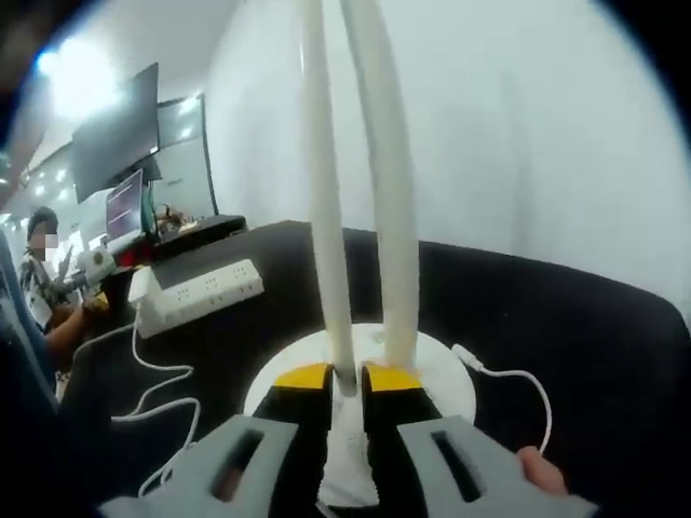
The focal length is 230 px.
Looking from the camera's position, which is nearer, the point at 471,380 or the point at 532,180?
the point at 471,380

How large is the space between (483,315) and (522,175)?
0.801ft

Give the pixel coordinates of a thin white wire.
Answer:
(520, 373)

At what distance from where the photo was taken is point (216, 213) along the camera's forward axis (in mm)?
2270

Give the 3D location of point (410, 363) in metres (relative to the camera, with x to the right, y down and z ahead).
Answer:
(0.035, 0.057, 0.114)

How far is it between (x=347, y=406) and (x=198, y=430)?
4.39 inches

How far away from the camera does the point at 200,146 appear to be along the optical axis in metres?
1.95

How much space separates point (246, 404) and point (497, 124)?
1.501 ft

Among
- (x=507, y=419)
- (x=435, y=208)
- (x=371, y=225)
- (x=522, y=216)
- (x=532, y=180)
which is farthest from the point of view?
(x=371, y=225)

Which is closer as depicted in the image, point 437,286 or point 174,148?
point 437,286

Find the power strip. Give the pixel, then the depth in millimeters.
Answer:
[200,292], 253 millimeters

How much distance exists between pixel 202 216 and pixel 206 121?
110.3 cm

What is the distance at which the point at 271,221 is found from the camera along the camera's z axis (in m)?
1.05

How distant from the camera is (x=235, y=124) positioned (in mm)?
1087

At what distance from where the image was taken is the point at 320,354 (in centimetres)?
16.0

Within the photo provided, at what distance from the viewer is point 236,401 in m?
0.13

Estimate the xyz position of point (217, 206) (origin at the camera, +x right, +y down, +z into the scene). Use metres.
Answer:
(-1.454, -0.608, 2.220)

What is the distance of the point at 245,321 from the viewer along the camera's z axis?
23.5cm

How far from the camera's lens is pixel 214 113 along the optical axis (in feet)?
4.82
